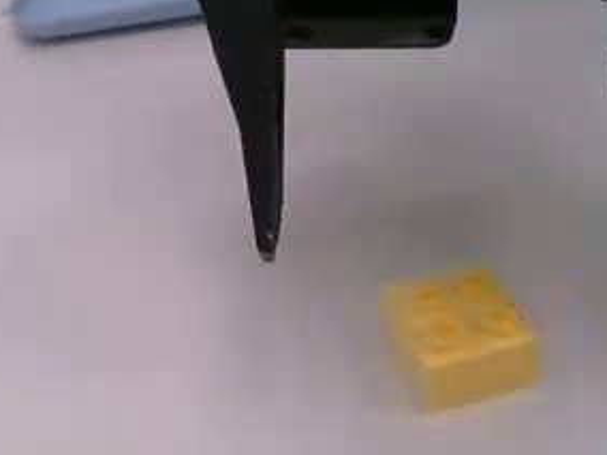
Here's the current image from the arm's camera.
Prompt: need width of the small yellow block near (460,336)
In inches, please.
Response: Approx. 1.4 inches.

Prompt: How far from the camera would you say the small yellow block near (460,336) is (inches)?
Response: Approx. 9.2 inches.

